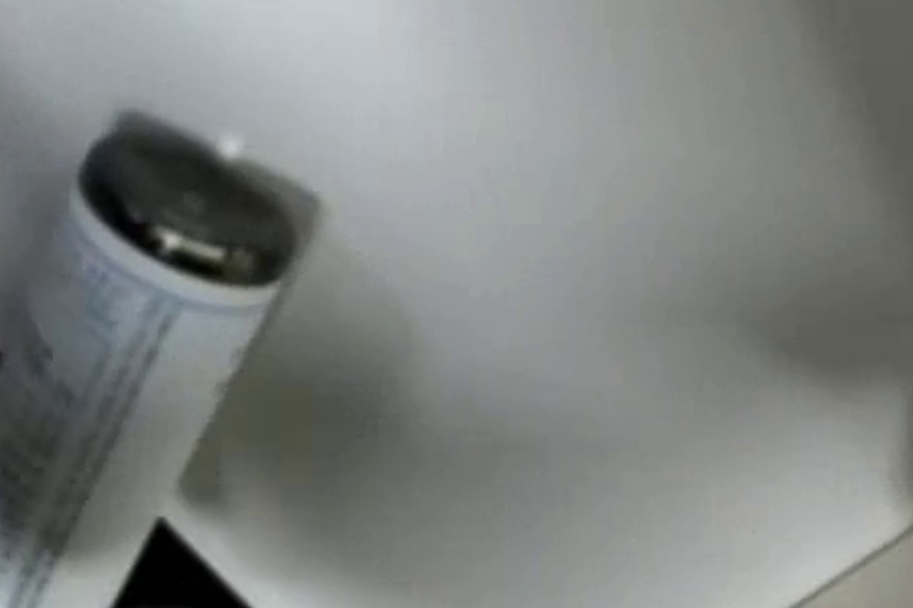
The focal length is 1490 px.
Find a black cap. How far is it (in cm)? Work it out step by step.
Pixel: (188, 208)
Endpoints: (92, 149), (289, 263)
Apparent size = sqrt((289 - 92)^2 + (263 - 149)^2) = 228 px
Physical size: about 2.4 cm
Distance = focal length * physical size / apparent size = 1490 * 2.4 / 228 = 15.7 cm
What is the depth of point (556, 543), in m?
0.20
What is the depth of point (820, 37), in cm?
15.9
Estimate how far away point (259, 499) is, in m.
0.19
